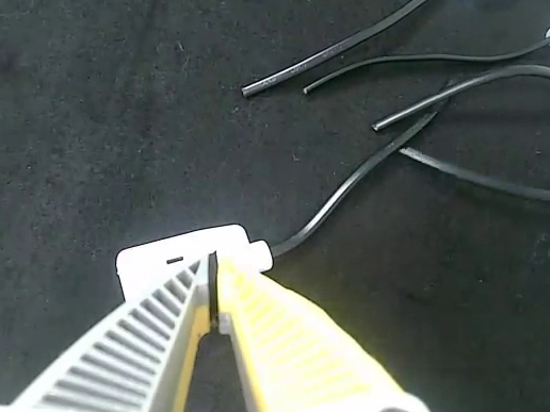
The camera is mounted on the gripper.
Please tell me the depth of the point at [47, 230] as seen from the camera. Use mm. Digits only.
182

Find the real distance, not the image one, between the point at [424, 86] and the point at [416, 187]. Use mm. Digits only.
51

What's the camera depth reading for the point at [416, 187], in mm? Digits only.
219

Which is nearest the camera out of the point at [414, 362] and the point at [158, 361]?
point at [158, 361]

Estimate how far from the lens the point at [452, 200] is. Use mm. Digits only.
221

Range to the point at [520, 259], in mm? Digits only.
219

depth from camera for the point at [424, 86]
Use mm. Digits only.
234

